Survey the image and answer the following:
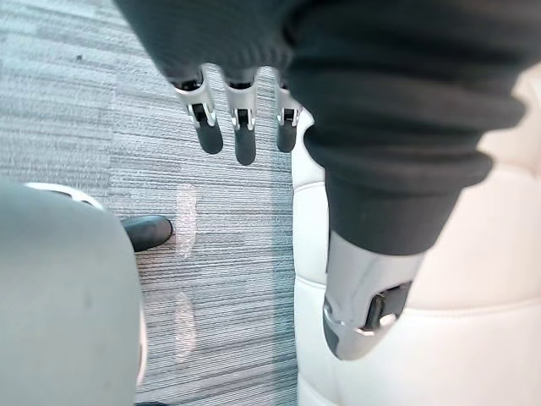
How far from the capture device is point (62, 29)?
0.516m

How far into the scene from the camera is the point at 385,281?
0.065m

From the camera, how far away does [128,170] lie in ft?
1.767

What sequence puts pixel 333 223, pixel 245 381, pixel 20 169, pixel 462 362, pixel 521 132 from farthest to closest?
pixel 245 381 → pixel 20 169 → pixel 521 132 → pixel 462 362 → pixel 333 223

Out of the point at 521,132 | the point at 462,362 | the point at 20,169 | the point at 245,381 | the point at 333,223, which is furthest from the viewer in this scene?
the point at 245,381

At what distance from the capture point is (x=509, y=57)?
0.126ft

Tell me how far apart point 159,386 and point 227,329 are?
16.8 centimetres

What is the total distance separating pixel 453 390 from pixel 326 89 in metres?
0.354

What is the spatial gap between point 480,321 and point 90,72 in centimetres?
77.9

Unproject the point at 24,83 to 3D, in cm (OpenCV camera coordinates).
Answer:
(-48.5, -24.1, 48.1)

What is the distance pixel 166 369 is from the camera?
53.2 cm

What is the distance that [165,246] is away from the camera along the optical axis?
55.6cm

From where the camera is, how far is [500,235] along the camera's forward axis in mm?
315

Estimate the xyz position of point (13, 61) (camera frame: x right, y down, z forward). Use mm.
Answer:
(-505, -283, 478)

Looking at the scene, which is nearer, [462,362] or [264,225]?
[462,362]

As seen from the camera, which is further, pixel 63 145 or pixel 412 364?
pixel 63 145

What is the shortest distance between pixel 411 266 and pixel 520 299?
0.385 meters

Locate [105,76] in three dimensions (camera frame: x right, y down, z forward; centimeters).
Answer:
(-36.2, -27.9, 53.7)

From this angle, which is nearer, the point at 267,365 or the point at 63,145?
the point at 63,145

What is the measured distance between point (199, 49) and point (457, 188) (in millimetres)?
69

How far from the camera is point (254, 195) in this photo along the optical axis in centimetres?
64.6

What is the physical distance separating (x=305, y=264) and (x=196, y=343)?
1.050 feet

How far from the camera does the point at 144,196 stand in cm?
54.6
